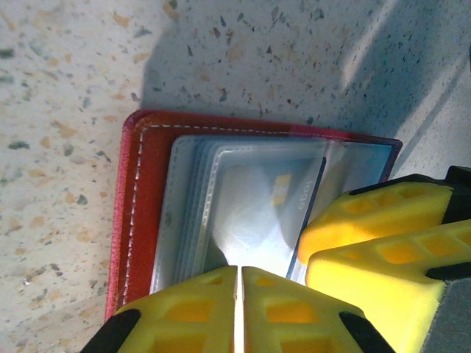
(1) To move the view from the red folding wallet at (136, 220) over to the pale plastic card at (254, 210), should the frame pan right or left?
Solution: right
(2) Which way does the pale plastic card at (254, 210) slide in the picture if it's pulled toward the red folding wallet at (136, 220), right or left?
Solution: left
